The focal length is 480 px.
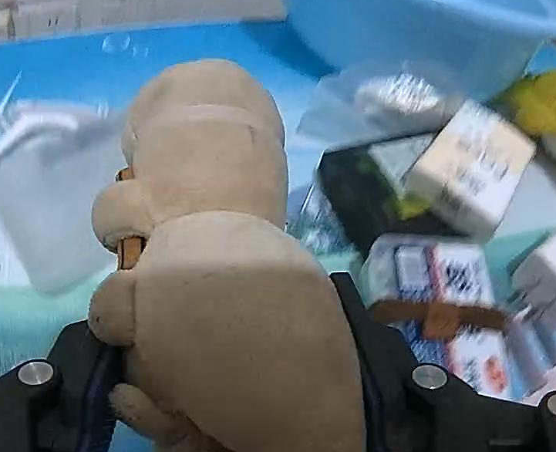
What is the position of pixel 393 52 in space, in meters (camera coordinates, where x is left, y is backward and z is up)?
(-0.069, -0.256, 0.099)

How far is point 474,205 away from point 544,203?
10.7cm

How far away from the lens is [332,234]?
22.6 cm

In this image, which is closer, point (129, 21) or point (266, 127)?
point (266, 127)

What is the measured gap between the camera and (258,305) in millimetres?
79

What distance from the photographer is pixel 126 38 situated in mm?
312

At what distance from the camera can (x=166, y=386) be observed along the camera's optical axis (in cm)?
7.8

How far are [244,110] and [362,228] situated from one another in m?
0.11

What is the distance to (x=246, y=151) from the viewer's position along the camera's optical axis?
10.8 centimetres

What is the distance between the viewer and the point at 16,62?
281 millimetres

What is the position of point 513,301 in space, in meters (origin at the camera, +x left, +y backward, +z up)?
(-0.118, -0.215, -0.041)

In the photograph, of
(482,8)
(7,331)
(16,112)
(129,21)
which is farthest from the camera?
(129,21)

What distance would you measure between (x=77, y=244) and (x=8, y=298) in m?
0.04

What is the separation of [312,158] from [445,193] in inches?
3.25

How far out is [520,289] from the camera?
21.8 centimetres

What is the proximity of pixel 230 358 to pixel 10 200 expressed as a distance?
0.15m

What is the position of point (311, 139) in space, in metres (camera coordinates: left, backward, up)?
(-0.019, -0.267, 0.049)

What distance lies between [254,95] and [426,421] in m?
0.09

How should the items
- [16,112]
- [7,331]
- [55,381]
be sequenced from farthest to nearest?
[16,112] > [7,331] > [55,381]

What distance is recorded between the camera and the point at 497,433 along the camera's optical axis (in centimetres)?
7.1

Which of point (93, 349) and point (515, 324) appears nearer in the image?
point (93, 349)

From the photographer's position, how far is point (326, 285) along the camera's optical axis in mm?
89

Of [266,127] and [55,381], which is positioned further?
[266,127]
